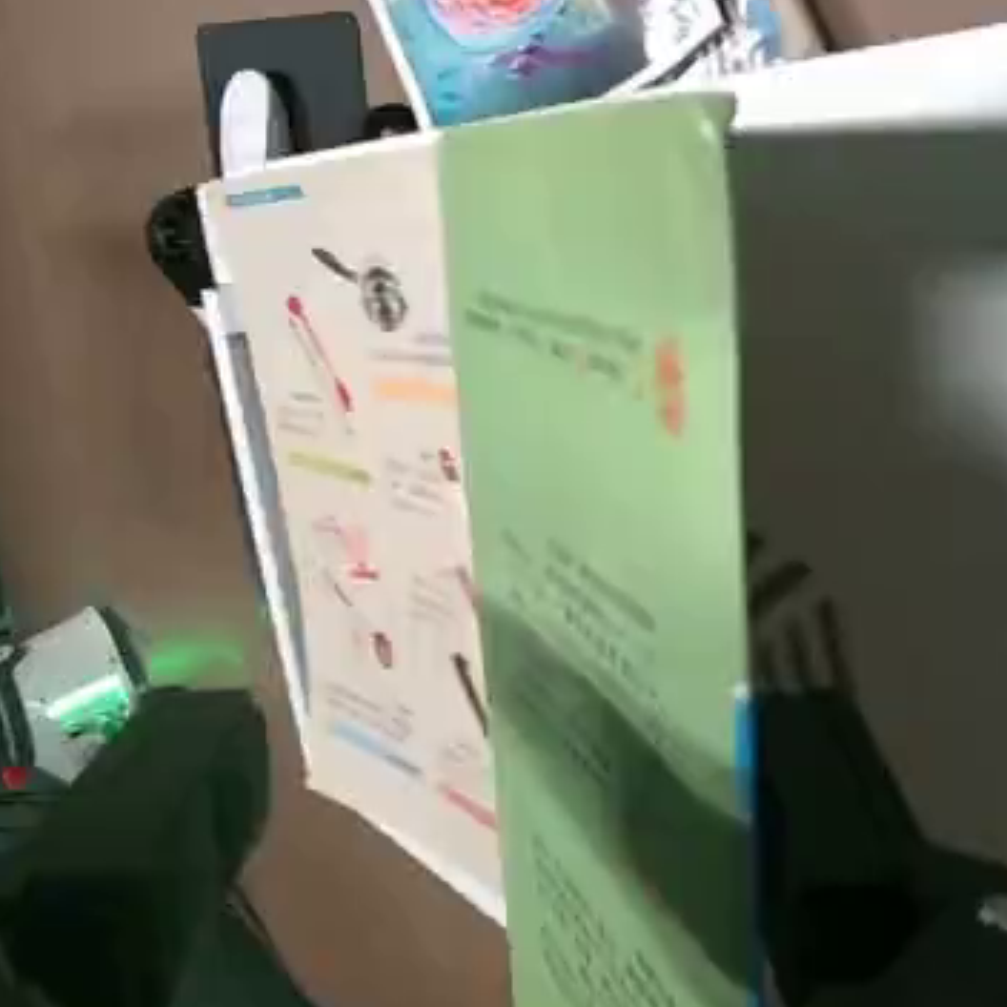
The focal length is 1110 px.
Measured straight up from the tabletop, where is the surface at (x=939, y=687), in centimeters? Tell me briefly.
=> Measured up from the tabletop, the surface at (x=939, y=687) is at 11.6 cm.
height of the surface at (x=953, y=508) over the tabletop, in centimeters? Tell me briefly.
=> Measured up from the tabletop, the surface at (x=953, y=508) is at 11.7 cm.
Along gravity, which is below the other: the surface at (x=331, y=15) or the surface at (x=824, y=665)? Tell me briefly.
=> Of the surface at (x=331, y=15) and the surface at (x=824, y=665), the surface at (x=331, y=15) is lower.
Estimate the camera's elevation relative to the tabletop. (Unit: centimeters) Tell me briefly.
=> The camera is 28.8 cm above the tabletop.
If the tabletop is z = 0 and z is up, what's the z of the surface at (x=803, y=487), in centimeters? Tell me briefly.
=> Measured up from the tabletop, the surface at (x=803, y=487) is at 11.6 cm.
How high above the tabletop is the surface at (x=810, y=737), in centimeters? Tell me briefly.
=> The surface at (x=810, y=737) is 20.0 cm above the tabletop.
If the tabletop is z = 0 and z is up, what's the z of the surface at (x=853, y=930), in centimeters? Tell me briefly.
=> Measured up from the tabletop, the surface at (x=853, y=930) is at 21.8 cm.
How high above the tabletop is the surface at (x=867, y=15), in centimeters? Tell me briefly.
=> The surface at (x=867, y=15) is 0.0 cm above the tabletop.
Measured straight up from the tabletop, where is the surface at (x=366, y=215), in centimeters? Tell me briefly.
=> Relative to the tabletop, the height of the surface at (x=366, y=215) is 13.0 cm.
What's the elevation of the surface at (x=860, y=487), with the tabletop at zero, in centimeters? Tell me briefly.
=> Measured up from the tabletop, the surface at (x=860, y=487) is at 11.6 cm.
